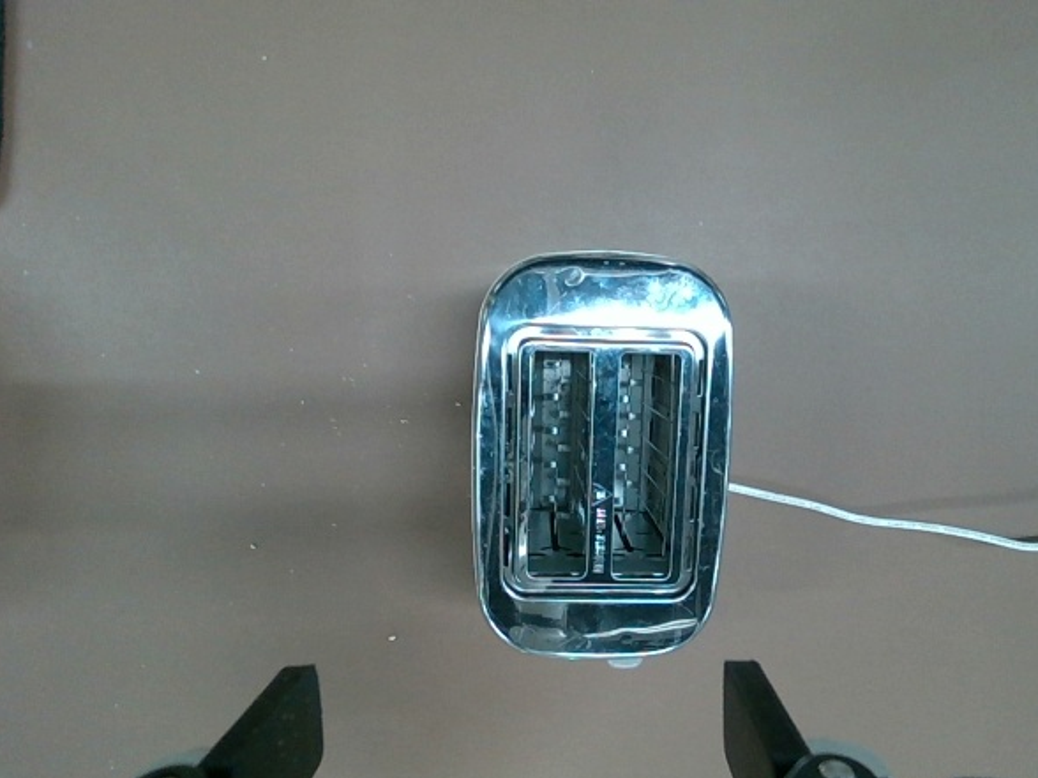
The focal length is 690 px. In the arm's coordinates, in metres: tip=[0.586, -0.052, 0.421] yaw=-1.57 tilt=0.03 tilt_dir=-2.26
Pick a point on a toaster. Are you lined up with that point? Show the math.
Toaster: at (599, 468)
Going straight down, the gripper lands at: (537, 441)
Gap right in the image ≈ 0.039 m
Gap up in the image ≈ 0.000 m
Image right, in the arm's axes = (cos(yaw), sin(yaw)) = (cos(-1.57), sin(-1.57)) = (0.001, -1.000)
Image up, in the arm's axes = (-sin(yaw), cos(yaw)) = (1.000, 0.001)
Move = gap right × image right + gap up × image up = 0.039 × (0.001, -1.000) + 0.000 × (1.000, 0.001) = (0.000, -0.039) m
Target = tip + move = (0.586, -0.052) + (0.000, -0.039) = (0.586, -0.091) m
Distance to move = √(0.000² + (-0.039)²) = 0.039 m
Lined up (within 0.02 m)? 0.039 ≥ 0.02, so no
